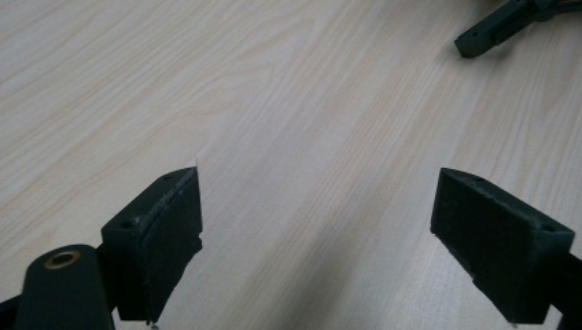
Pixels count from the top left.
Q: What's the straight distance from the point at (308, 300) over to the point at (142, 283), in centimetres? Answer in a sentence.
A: That's roughly 9.0 centimeters.
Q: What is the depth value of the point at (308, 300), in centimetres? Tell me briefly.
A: 13.7 centimeters, roughly.
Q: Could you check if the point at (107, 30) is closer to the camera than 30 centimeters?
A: yes
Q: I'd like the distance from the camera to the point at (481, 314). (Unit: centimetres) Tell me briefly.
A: Depth: 13.6 centimeters.
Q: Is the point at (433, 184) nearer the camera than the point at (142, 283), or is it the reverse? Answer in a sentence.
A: The point at (142, 283) is nearer.
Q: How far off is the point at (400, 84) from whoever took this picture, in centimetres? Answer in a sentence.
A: It's 19.8 centimeters away.
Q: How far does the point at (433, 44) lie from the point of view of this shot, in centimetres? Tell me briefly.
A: 21.7 centimeters from the camera.
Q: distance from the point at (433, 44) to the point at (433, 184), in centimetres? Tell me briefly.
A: Roughly 11.4 centimeters.
